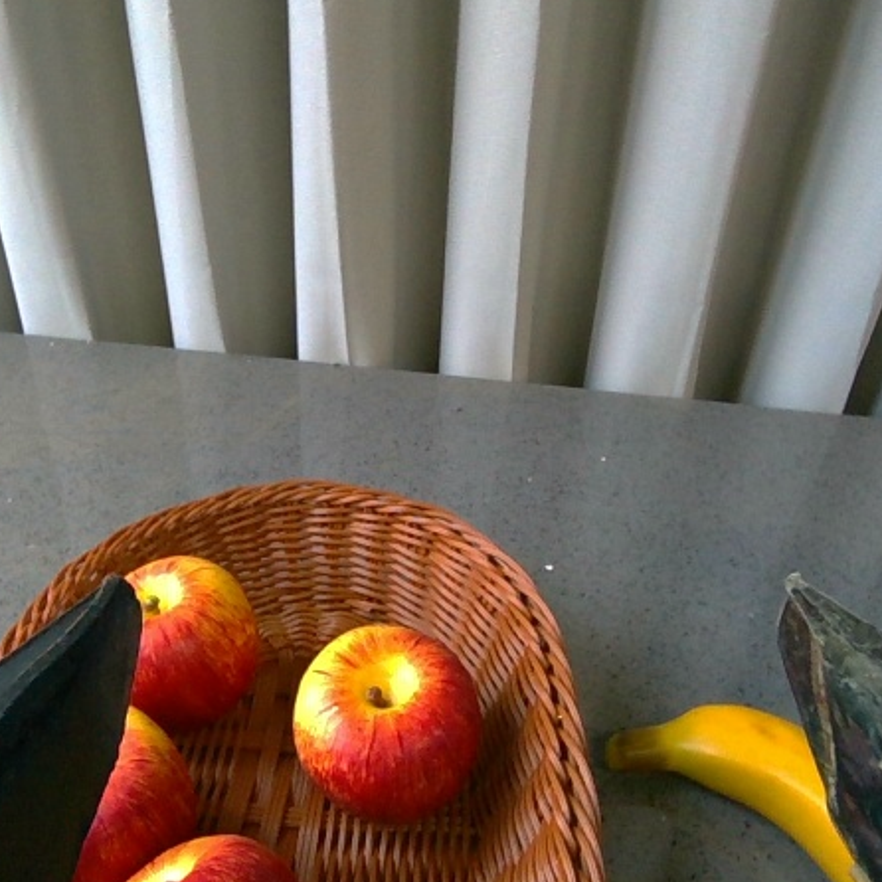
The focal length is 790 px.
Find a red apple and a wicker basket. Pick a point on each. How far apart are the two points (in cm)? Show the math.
Red apple: at (388, 716), depth: about 28.2 cm
Wicker basket: at (327, 556), depth: about 41.9 cm
Gap across the image: about 4.8 cm
Depth gap = 41.9 - 28.2 = 13.7 cm
Distance = sqrt(gap across the image^2 + depth gap^2) = sqrt(4.8^2 + 13.7^2) = 14.5 cm
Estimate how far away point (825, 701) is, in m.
0.088
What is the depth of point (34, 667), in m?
0.079
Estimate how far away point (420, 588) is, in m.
0.400
